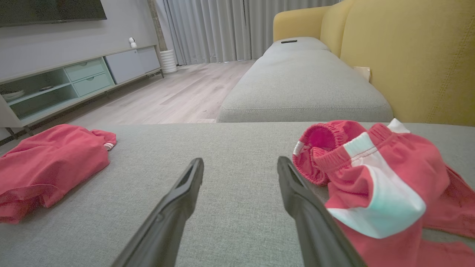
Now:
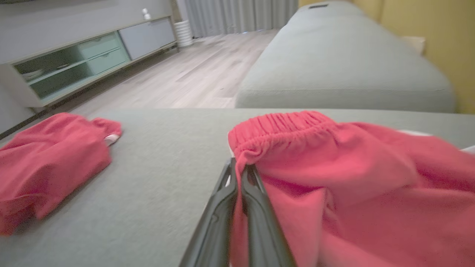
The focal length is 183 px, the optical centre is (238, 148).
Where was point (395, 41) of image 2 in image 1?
[347, 71]
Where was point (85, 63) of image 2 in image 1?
[70, 86]
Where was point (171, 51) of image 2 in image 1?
[156, 76]
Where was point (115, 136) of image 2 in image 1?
[111, 144]
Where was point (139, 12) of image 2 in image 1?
[126, 41]
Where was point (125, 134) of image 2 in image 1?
[119, 143]
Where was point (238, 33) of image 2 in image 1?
[219, 63]
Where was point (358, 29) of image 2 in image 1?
[319, 61]
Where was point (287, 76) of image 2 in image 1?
[260, 98]
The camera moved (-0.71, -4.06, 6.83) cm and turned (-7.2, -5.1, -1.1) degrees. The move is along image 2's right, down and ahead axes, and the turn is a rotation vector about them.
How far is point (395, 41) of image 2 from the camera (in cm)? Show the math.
In image 1: (347, 71)
Lens distortion: too large to triangulate
Depth ≈ 60.0 cm
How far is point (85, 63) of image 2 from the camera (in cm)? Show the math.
In image 1: (70, 86)
Lens distortion: too large to triangulate
Depth ≈ 167.9 cm
